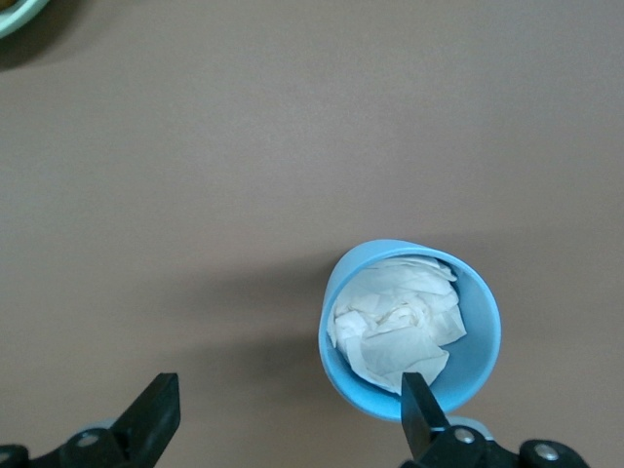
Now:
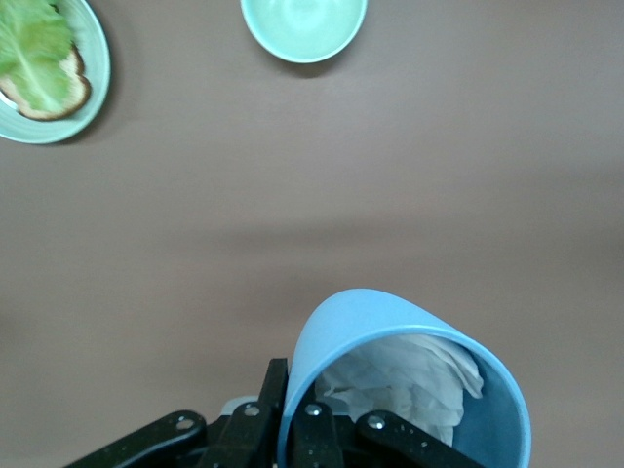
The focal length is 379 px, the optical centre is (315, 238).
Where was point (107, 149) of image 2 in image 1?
[93, 68]
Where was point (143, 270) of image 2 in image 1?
[178, 305]
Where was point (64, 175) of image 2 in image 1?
[13, 131]
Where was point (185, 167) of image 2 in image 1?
[248, 85]
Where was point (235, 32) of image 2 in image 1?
out of view
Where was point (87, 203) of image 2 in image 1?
[60, 181]
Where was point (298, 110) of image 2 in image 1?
out of view
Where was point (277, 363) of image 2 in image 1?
on the gripper
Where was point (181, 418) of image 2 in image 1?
on the gripper
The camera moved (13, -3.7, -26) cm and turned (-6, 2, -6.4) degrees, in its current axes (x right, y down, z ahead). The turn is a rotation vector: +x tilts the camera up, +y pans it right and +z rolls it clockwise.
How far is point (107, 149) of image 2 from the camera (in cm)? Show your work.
Same point in image 1: (93, 68)
Lens distortion: small
Without the rotation = (93, 68) rotated by (6, -2, 6.4) degrees = (85, -14)
Disparity in y = -14 − 149 = -163 px
Pixels from centre = -14 − 238 = -252 px
Depth = (focal length × move down − pixels from centre × move ahead) ÷ disparity = (379 × (-3.7) − (-252) × (-26)) ÷ (-163) = (-1402.3 − 6552) ÷ (-163) = -7954.3 ÷ (-163) = 48.8 cm
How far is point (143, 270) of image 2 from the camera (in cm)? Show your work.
Same point in image 1: (178, 305)
Lens distortion: small
Without the rotation = (178, 305) rotated by (6, -2, 6.4) degrees = (160, 249)
Disparity in y = 249 − 270 = -21 px
Pixels from centre = 249 − 238 = 11 px
Depth = (focal length × move down − pixels from centre × move ahead) ÷ disparity = (379 × (-3.7) − 11 × (-26)) ÷ (-21) = (-1402.3 − (-286)) ÷ (-21) = -1116.3 ÷ (-21) = 53.2 cm
